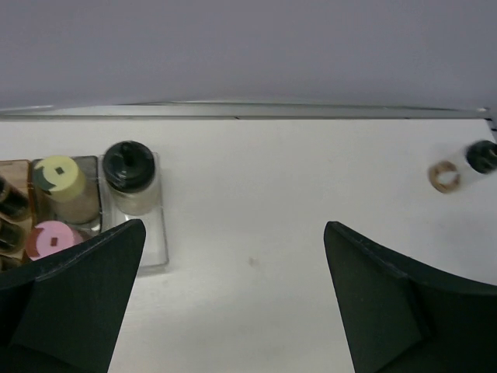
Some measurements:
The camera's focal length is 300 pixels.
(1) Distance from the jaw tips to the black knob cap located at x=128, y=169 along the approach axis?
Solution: 6.6 inches
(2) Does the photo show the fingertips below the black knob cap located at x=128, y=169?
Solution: Yes
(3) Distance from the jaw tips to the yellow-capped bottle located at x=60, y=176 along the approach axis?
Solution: 5.9 inches
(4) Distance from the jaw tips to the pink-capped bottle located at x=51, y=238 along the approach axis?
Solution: 3.2 inches
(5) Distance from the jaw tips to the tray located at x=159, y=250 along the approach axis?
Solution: 5.2 inches
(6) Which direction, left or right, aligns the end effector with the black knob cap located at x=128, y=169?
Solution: Left
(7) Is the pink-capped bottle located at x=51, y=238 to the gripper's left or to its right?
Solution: Left
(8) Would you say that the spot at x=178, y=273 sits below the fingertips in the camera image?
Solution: Yes
